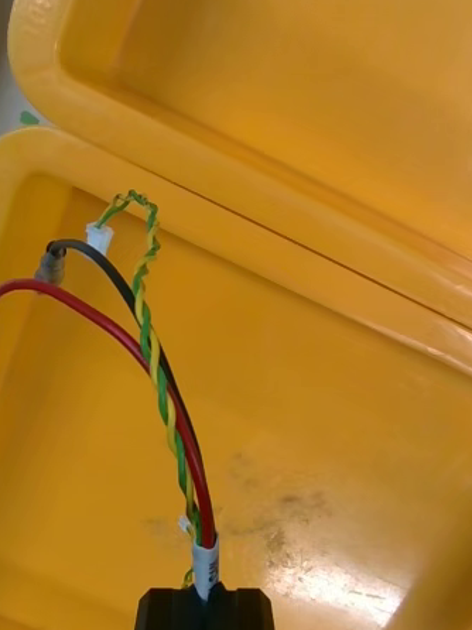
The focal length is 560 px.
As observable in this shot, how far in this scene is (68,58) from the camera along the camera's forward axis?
0.177 meters

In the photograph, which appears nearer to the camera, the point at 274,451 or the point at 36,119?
the point at 36,119

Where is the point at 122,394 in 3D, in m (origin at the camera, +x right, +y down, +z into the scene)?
(-0.057, 0.040, 0.275)

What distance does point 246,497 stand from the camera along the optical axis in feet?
0.965

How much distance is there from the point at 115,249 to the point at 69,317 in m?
0.040

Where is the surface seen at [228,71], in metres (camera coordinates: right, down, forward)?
(-0.003, -0.100, 0.232)

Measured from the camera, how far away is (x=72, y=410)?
0.278 metres

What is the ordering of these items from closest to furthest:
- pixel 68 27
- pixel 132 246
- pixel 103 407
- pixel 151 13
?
pixel 68 27 → pixel 151 13 → pixel 132 246 → pixel 103 407

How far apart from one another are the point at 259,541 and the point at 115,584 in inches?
3.48

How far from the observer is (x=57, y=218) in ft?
0.793

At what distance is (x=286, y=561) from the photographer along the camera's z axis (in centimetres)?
30.8

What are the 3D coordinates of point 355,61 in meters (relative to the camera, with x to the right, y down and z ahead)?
(0.048, -0.103, 0.231)

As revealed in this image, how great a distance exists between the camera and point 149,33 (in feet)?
0.744

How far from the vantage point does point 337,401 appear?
0.909 ft

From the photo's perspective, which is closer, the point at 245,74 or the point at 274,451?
the point at 245,74

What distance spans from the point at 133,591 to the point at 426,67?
305 millimetres

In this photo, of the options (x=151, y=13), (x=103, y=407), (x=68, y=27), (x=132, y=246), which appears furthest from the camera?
(x=103, y=407)

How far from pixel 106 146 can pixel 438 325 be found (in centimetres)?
12.8

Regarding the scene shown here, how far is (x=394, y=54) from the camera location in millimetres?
231

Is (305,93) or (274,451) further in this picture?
(274,451)

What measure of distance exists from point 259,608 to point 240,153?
0.527 ft

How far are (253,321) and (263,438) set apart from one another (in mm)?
63

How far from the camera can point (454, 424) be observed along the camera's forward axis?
0.924ft
